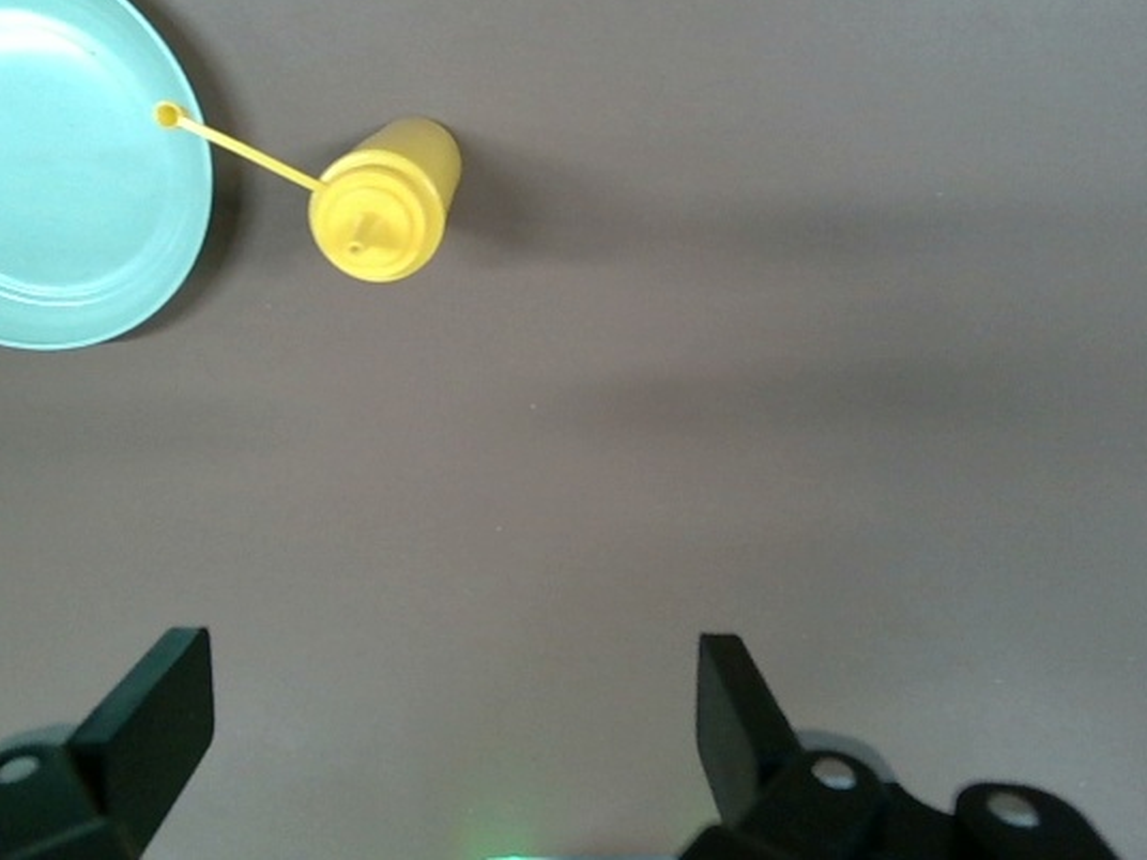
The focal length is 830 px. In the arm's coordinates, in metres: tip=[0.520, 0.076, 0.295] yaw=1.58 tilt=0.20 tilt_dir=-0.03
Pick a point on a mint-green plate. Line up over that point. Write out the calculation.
Mint-green plate: pixel (9, 187)
Going straight down, the gripper lands at: (494, 287)
Error right in the image ≈ -0.248 m
Error up in the image ≈ 0.059 m
Image right, in the arm's axes = (cos(yaw), sin(yaw)) = (cos(1.58), sin(1.58)) = (-0.009, 1.000)
Image up, in the arm's axes = (-sin(yaw), cos(yaw)) = (-1.000, -0.009)
Move = error right × image right + error up × image up = -0.248 × (-0.009, 1.000) + 0.059 × (-1.000, -0.009) = (-0.057, -0.249) m
Goal = tip + move = (0.520, 0.076) + (-0.057, -0.249) = (0.463, -0.173) m
Distance to move = √((-0.057)² + (-0.249)²) = 0.255 m
Lined up before moving (within 0.02 m)? 0.255 ≥ 0.02, so no
